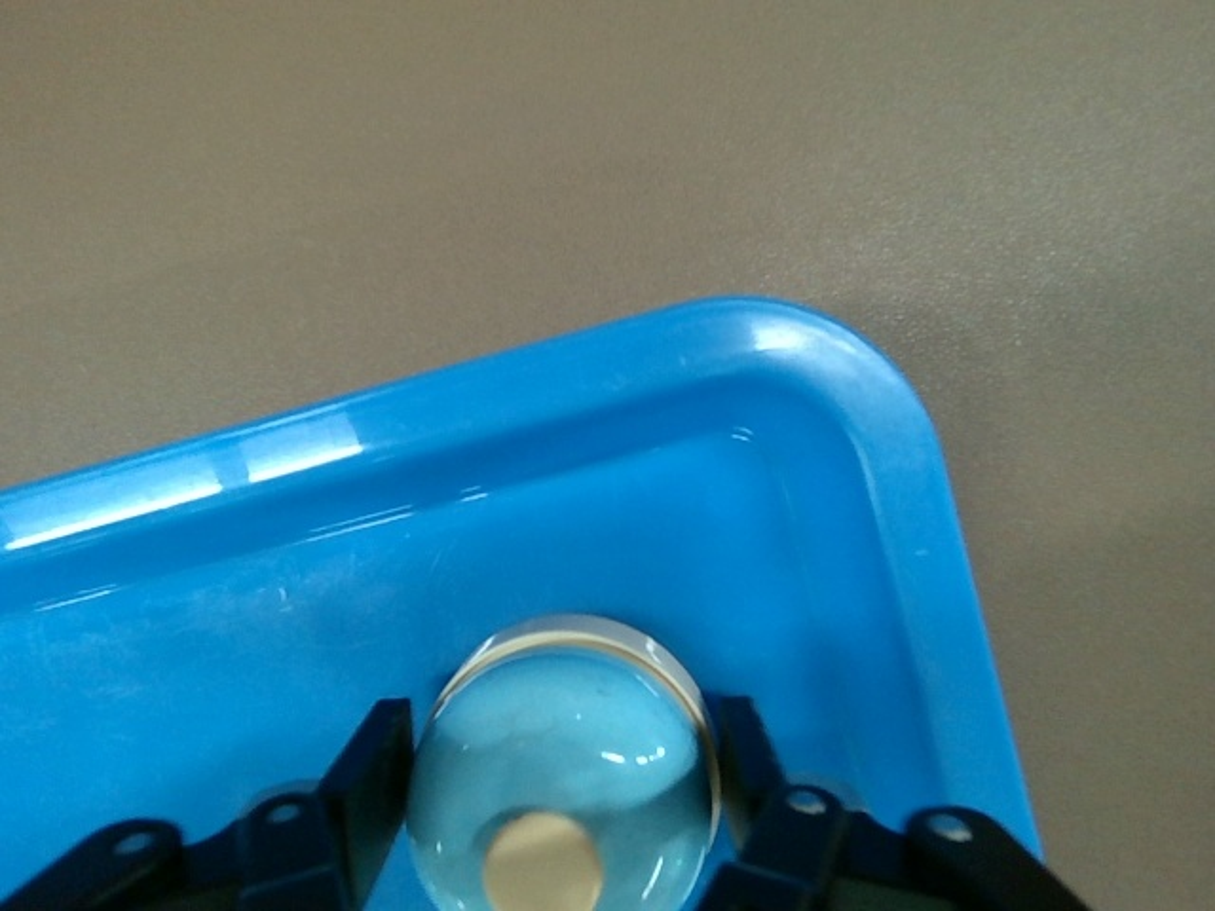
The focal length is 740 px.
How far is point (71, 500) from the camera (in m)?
0.136
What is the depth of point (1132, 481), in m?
0.154
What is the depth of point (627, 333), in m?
0.129
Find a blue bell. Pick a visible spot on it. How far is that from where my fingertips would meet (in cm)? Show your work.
Where the fingertips would meet: at (563, 726), depth ≈ 16.4 cm
Blue bell: at (570, 750), depth ≈ 12.7 cm
Ahead = object depth - fingertip depth = 12.7 - 16.4 = -3.7 cm
Right of the fingertips ≈ 0.4 cm
Down from the fingertips ≈ -0.9 cm
Straight-line distance = sqrt(ahead^2 + right^2 + down^2) = sqrt((-3.7)^2 + 0.4^2 + (-0.9)^2) = 3.8 cm
